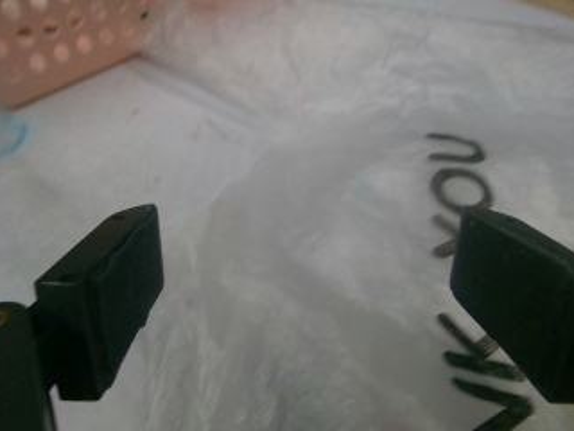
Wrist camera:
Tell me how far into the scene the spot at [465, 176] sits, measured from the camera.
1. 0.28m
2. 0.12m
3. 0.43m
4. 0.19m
4.
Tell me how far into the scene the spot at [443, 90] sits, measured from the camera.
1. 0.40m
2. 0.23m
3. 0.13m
2.
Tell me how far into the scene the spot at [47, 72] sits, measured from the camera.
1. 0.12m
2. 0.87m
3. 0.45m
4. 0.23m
4.
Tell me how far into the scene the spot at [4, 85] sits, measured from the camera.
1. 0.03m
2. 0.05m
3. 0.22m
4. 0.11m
3.
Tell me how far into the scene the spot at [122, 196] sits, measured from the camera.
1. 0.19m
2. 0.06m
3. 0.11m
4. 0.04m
1.
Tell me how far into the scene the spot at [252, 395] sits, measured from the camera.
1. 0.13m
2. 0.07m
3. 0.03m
1.
